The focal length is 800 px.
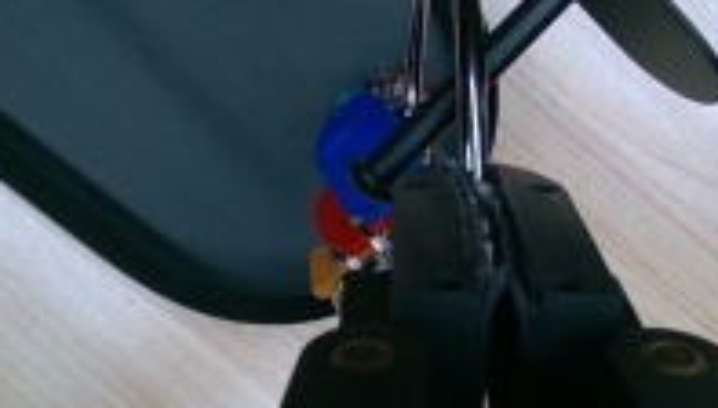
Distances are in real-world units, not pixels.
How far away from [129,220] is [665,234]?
0.207m

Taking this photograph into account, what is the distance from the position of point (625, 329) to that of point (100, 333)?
26.2 centimetres

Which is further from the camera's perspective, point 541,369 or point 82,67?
point 82,67

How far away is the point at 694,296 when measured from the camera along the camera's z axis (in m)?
0.314

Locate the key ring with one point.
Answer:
(450, 41)

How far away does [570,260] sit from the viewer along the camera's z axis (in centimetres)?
8.6

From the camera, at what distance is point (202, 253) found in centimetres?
30.1

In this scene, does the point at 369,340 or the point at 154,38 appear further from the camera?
the point at 154,38

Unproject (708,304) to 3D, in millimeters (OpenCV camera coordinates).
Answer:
(143, 41, 315)

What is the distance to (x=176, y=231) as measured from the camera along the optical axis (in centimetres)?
29.9

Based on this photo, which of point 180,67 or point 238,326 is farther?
point 238,326

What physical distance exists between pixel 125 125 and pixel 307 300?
92 mm

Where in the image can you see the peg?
(526, 27)

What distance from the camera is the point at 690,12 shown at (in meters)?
0.295

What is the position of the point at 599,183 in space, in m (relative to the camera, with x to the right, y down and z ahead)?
(0.094, -0.008, 0.305)

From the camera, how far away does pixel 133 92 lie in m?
0.288

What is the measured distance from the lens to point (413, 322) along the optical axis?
8.1 cm

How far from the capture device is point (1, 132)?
0.290 meters
